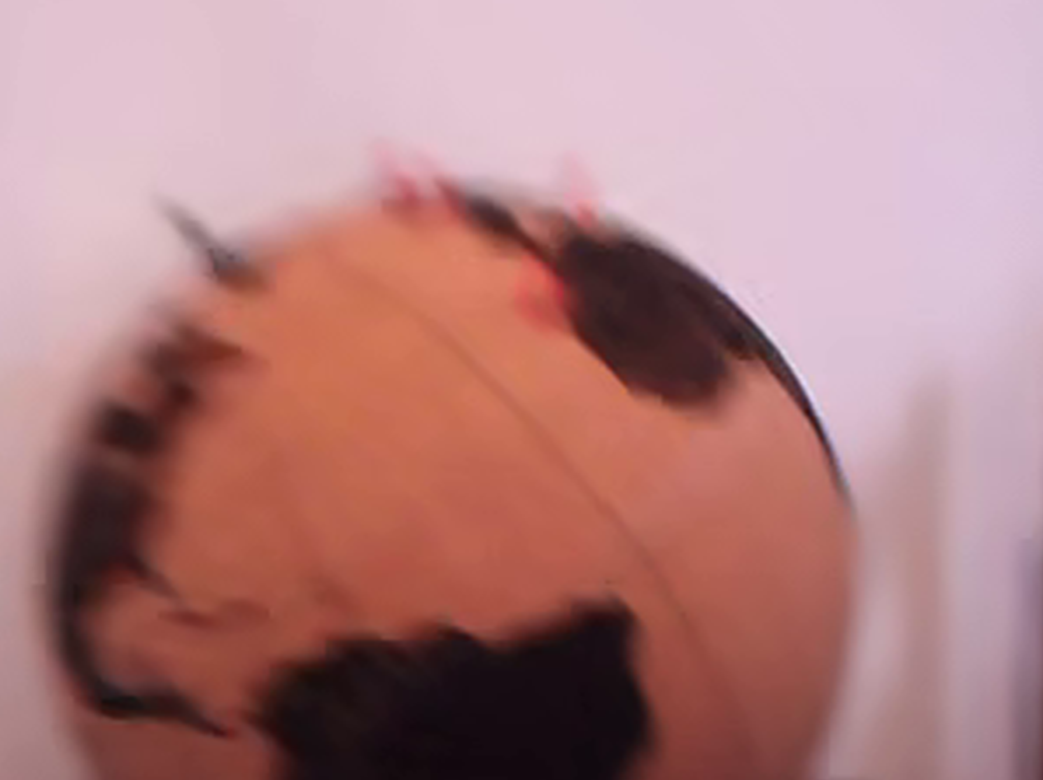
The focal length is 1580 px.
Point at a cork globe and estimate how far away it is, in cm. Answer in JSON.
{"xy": [449, 543], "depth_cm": 37.7}
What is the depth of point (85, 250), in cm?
53.9
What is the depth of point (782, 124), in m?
0.72
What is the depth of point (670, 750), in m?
0.39
